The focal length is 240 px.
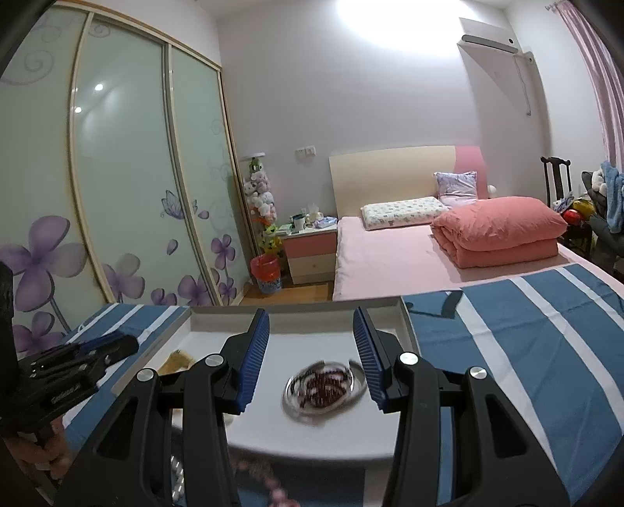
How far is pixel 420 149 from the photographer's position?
71.07 inches

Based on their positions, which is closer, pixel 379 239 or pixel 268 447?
pixel 268 447

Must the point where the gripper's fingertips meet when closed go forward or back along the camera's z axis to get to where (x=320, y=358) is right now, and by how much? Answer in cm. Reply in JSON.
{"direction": "forward", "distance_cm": 12.5}

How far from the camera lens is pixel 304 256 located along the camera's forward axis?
197.7cm

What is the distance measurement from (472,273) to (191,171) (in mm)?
1788

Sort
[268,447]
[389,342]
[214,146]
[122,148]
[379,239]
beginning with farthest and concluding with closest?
[214,146]
[379,239]
[122,148]
[268,447]
[389,342]

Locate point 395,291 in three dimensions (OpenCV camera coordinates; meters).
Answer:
(0.334, 0.155, 0.919)

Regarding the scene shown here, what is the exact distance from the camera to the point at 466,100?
159.6cm

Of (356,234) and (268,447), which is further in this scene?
(356,234)

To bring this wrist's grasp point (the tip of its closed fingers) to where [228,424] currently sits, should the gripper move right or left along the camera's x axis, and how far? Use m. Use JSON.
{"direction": "left", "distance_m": 0.082}

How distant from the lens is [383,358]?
78mm

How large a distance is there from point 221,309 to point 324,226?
1.65 meters

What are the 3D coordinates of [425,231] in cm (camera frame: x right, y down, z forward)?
(74.0, -14.0, 145.5)

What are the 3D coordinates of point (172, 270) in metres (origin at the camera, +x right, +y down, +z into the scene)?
(-0.831, 0.101, 1.265)

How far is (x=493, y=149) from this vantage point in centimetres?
169.4

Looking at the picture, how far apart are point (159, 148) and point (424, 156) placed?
2038 mm

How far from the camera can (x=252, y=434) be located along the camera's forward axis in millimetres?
166

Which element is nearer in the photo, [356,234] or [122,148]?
[122,148]

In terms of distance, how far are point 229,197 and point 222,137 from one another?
58.1 cm

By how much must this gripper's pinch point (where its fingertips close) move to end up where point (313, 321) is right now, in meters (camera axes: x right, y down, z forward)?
(0.000, 0.054, 0.182)

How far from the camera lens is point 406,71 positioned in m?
1.61

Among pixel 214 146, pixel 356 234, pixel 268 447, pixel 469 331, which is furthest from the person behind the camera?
pixel 214 146

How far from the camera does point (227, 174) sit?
199.4 cm

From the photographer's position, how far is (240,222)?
2.17 meters

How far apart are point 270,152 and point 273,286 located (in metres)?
1.21

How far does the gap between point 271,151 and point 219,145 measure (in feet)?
1.60

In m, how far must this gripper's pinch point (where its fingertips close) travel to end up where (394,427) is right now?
0.13
